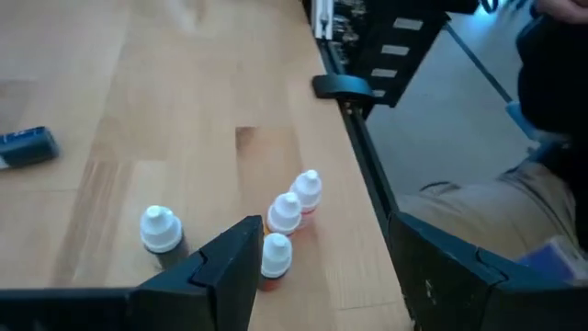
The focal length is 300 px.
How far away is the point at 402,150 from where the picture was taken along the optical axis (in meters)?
1.43

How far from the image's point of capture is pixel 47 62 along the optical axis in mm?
233

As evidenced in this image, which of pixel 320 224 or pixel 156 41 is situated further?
pixel 156 41

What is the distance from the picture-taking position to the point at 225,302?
2.67 inches

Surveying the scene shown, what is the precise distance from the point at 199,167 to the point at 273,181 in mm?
50

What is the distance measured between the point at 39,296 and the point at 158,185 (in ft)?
0.53

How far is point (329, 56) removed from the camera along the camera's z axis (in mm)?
315

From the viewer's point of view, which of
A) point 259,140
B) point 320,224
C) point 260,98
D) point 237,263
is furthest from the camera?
point 260,98

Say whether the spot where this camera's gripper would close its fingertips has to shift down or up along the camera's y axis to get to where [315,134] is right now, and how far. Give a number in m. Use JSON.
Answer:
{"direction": "up", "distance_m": 0.046}

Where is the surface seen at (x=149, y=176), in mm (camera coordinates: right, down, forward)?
(-94, 5, 190)

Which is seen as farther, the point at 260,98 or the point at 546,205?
the point at 546,205

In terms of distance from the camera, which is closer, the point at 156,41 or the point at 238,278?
the point at 238,278

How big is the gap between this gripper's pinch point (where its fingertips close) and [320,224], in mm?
85

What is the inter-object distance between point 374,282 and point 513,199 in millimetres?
481

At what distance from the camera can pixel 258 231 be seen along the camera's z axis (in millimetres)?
94

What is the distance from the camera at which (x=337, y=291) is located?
0.17 m

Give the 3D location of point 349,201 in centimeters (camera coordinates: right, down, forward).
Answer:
(3.7, 2.3, 20.7)

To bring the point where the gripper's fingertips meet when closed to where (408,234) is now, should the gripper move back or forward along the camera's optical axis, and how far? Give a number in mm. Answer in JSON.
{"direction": "back", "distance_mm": 19}

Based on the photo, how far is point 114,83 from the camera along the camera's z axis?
0.23 m

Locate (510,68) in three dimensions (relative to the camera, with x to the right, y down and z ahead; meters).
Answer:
(1.572, -0.734, 2.163)

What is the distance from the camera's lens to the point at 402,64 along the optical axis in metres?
0.50

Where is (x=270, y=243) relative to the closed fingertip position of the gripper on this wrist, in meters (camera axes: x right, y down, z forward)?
(-0.022, 0.014, 0.023)

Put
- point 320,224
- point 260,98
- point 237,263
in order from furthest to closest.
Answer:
point 260,98
point 320,224
point 237,263

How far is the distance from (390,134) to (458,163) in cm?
35.9

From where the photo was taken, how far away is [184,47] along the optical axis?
0.28 metres

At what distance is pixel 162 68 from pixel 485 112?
1.97 m

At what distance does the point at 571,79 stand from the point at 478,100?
1562mm
